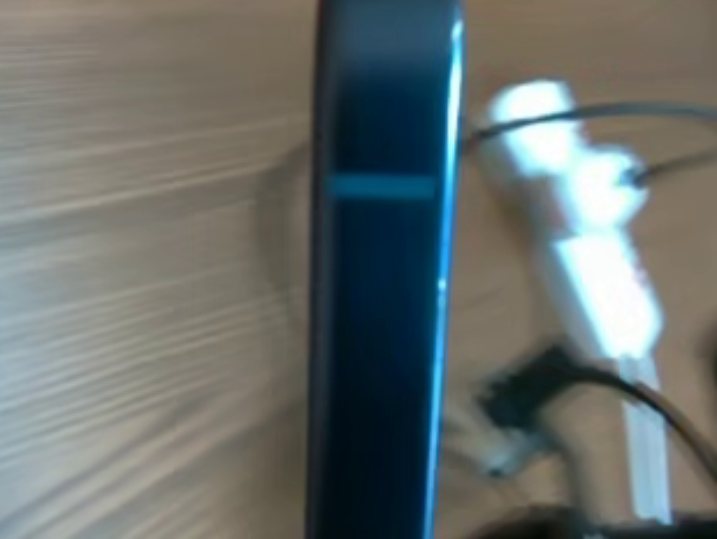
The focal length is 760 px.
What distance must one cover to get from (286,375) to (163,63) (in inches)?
6.30

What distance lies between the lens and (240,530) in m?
0.339

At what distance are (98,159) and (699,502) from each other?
1.824 feet

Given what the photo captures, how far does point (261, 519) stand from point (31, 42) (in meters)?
0.234

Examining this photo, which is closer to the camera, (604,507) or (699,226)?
(604,507)

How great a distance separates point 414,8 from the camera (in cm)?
5.2

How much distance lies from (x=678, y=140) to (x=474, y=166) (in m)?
0.305

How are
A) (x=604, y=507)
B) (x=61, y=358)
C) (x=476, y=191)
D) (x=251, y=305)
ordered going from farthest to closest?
(x=604, y=507), (x=476, y=191), (x=251, y=305), (x=61, y=358)

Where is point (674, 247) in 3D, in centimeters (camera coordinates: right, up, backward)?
(27.4, 1.8, -67.2)

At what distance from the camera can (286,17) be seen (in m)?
0.418

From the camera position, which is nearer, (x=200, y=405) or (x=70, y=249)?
(x=70, y=249)

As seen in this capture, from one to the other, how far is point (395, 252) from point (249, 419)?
1.031 ft

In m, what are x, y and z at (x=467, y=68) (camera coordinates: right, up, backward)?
(0.072, 0.133, -0.519)

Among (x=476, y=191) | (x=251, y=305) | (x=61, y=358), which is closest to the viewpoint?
(x=61, y=358)

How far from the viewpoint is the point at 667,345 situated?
0.634m

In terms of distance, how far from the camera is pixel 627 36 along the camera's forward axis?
0.681 metres

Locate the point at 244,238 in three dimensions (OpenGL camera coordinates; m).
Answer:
(-0.056, 0.015, -0.372)

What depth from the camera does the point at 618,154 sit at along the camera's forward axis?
1.686ft

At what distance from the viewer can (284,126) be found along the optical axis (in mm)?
402

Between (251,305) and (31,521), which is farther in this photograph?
(251,305)

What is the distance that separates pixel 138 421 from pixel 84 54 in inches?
6.39

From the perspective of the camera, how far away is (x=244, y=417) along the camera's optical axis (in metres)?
0.352

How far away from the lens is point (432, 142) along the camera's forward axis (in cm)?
5.2
